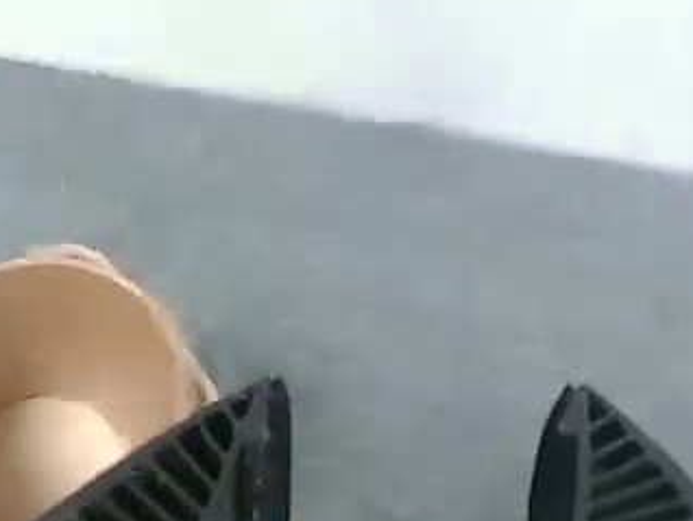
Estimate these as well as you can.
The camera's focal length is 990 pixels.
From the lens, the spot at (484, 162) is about 55.5 cm away.
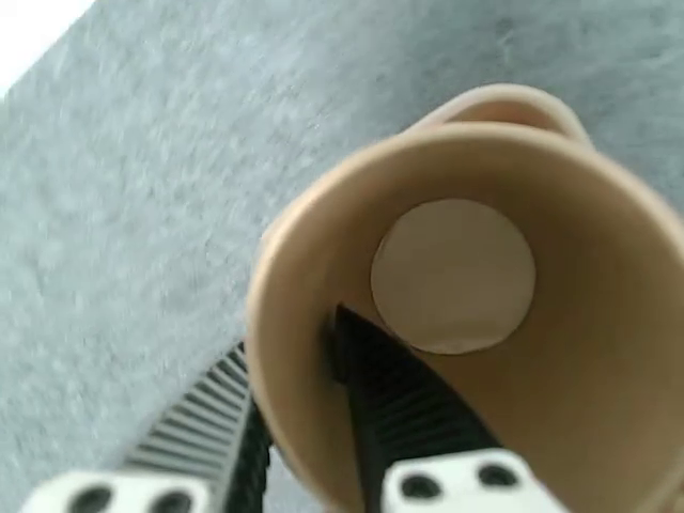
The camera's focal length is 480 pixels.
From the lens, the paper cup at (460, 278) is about 18.3 cm away.
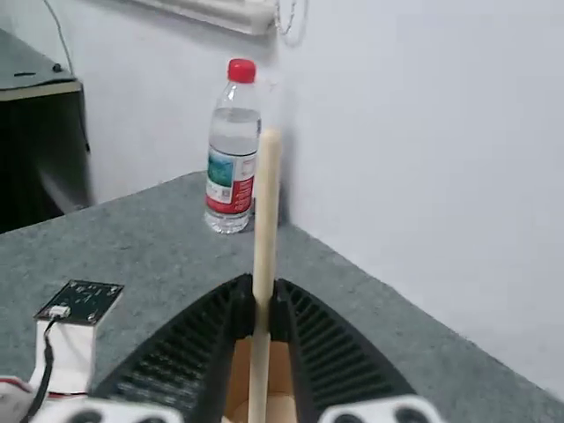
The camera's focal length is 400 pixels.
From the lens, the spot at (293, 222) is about 57.1 cm away.
